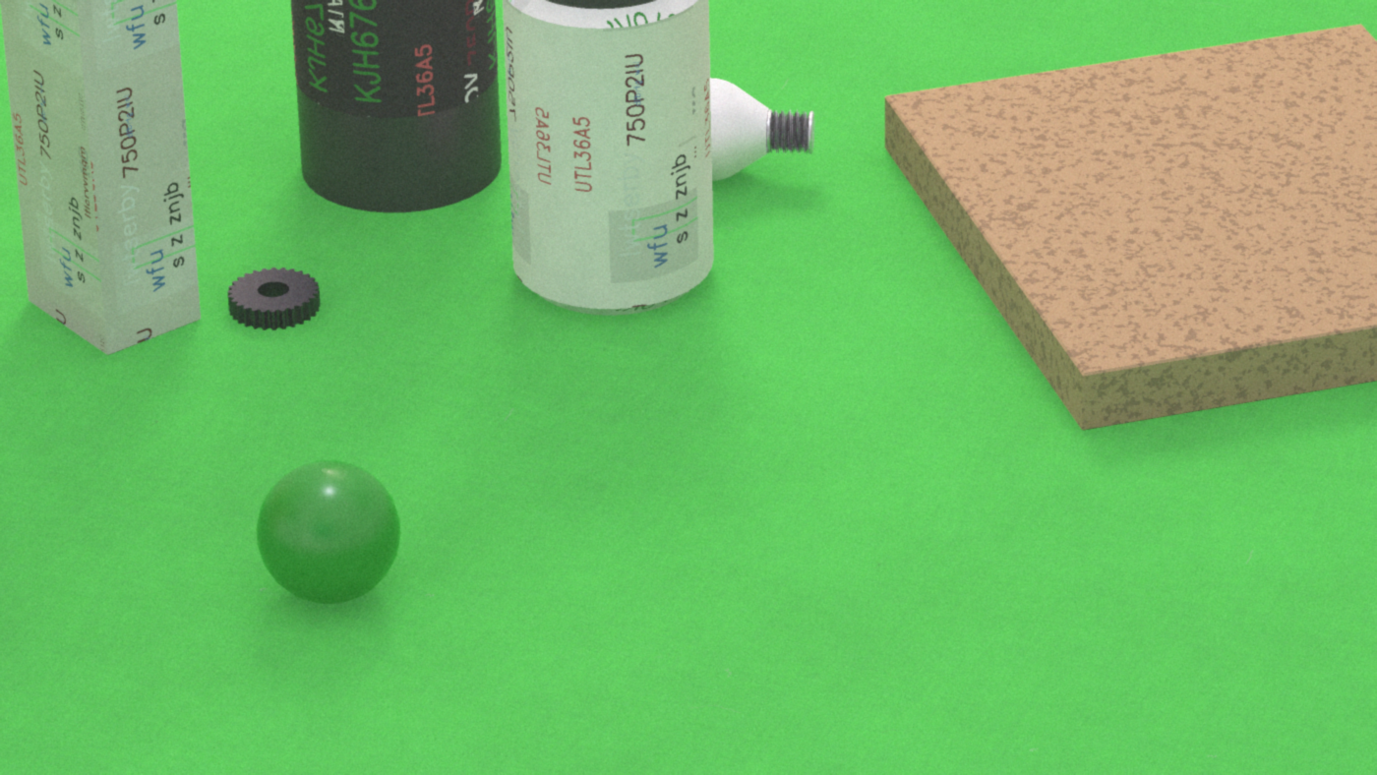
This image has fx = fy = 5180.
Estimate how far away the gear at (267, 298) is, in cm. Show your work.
Real size ≈ 3.3 cm
Edge pixels: (228, 302), (319, 295)
Size in the image = √((319 − 228)² + (302 − 295)²) = 91 px
Distance from the camera = focal length × real size / size in the image = 5180 × 3.3 / 91 = 187.8 cm
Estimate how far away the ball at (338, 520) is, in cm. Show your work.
Real size ≈ 4.7 cm
Edge pixels: (277, 582), (379, 480)
Size in the image = √((379 − 277)² + (582 − 480)²) = 144 px
Distance from the camera = focal length × real size / size in the image = 5180 × 4.7 / 144 = 169.1 cm
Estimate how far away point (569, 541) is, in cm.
173.4
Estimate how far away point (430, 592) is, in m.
1.708
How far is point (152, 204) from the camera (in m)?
1.832
